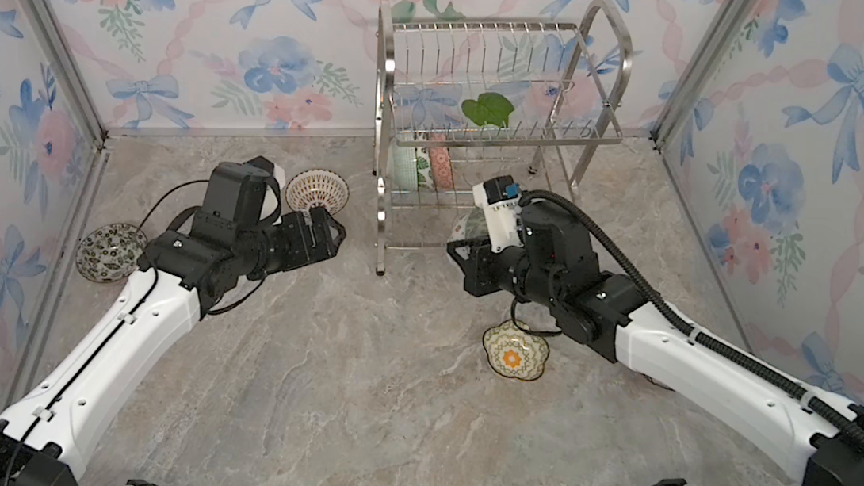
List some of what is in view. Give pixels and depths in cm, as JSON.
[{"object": "pale green grid bowl", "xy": [402, 157], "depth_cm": 101.8}]
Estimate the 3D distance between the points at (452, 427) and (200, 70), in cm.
78.2
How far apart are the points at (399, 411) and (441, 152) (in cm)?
42.3
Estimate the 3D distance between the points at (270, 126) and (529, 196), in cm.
69.6
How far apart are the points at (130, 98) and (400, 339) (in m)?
0.725
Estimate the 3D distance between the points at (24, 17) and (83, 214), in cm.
36.3
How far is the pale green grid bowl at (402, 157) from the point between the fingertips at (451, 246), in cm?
23.2
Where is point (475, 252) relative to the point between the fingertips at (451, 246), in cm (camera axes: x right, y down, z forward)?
1.0, -0.2, -11.0
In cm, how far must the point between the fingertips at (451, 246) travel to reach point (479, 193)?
11.4
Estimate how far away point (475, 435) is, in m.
0.851
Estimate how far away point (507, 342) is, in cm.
93.4
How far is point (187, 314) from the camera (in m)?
0.543
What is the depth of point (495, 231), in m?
0.742
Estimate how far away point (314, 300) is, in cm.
98.7
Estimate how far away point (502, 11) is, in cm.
106.0
